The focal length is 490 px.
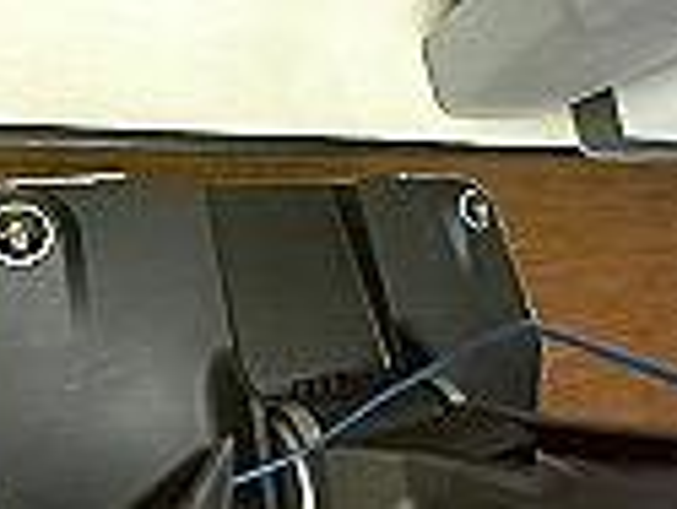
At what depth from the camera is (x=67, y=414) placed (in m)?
0.40

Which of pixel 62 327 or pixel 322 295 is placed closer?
pixel 62 327

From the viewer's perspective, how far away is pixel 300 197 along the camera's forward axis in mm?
617

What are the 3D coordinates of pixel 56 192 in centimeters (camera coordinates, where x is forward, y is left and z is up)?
(43.7, 26.0, 5.8)

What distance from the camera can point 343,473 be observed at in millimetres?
351

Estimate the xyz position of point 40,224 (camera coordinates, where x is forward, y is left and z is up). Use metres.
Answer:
(0.413, 0.261, 0.026)

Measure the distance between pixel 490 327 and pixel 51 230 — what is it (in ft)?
1.67

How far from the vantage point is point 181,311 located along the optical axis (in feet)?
1.50

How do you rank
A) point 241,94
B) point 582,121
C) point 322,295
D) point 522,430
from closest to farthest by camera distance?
point 522,430, point 322,295, point 241,94, point 582,121

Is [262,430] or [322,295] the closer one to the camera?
[262,430]

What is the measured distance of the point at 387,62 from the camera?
98.4cm

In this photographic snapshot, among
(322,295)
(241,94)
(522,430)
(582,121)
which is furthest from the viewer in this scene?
(582,121)

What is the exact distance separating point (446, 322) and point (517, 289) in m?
0.15

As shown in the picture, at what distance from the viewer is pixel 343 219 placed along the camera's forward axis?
624 mm

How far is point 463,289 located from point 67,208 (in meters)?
0.46

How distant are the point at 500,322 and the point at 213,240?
15.13 inches

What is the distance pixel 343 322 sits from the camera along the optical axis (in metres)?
0.57

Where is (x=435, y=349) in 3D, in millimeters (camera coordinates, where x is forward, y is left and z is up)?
(582, -112, -110)

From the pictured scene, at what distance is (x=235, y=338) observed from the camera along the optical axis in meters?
0.50

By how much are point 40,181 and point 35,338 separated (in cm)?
14.4

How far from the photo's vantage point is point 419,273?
610 millimetres

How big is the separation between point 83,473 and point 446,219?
19.64 inches

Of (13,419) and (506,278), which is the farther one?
(506,278)
